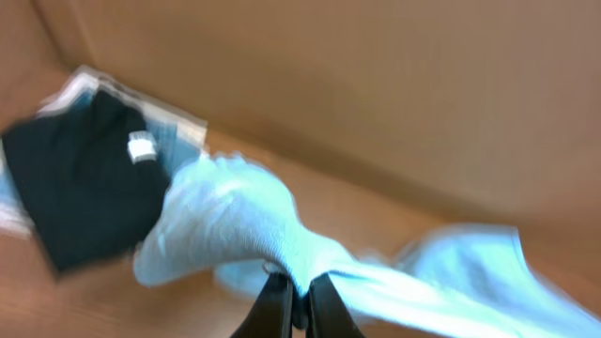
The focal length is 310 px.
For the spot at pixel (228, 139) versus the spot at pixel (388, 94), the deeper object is the spot at pixel (228, 139).
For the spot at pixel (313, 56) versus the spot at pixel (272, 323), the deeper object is the spot at pixel (313, 56).
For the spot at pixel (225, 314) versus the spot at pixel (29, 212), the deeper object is the spot at pixel (225, 314).
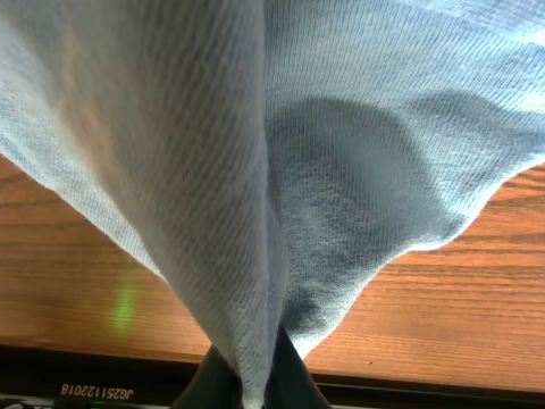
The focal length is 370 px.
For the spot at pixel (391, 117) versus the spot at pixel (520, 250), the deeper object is the spot at pixel (520, 250).
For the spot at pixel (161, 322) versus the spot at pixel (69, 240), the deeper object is the spot at pixel (161, 322).
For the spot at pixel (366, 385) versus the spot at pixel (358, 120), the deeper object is the spot at pixel (366, 385).
